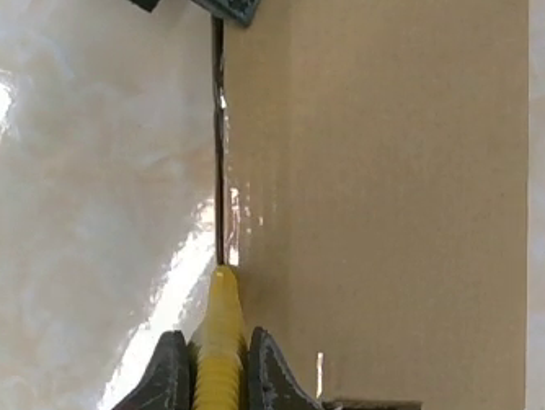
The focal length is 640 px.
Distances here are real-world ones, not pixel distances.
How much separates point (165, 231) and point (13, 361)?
79 millimetres

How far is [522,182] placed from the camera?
7.63 inches

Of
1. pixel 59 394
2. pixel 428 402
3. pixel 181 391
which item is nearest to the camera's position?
pixel 181 391

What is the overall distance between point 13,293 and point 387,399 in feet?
0.48

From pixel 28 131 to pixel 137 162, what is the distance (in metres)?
0.04

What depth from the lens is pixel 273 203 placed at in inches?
7.66

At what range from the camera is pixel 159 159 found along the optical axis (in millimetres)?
247

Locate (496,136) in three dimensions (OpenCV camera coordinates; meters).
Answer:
(0.066, -0.020, 0.195)

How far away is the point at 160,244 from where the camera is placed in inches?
9.64

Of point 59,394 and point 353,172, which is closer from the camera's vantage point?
point 353,172

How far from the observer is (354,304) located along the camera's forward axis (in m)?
0.19

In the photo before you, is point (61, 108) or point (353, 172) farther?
point (61, 108)

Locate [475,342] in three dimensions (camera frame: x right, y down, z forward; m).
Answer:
(0.061, 0.041, 0.191)

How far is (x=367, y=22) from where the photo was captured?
0.20m

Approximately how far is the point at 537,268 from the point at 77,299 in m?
0.18

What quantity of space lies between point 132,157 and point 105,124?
17 millimetres

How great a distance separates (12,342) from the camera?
24.2cm

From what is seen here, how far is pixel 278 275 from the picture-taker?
0.20 metres

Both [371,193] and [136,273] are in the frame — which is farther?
[136,273]

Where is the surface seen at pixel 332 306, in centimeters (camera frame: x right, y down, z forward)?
(1.8, 3.1, 19.3)

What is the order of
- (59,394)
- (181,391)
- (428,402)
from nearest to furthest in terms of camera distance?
(181,391)
(428,402)
(59,394)

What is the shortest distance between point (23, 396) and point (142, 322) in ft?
0.18

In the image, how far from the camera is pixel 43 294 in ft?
0.80
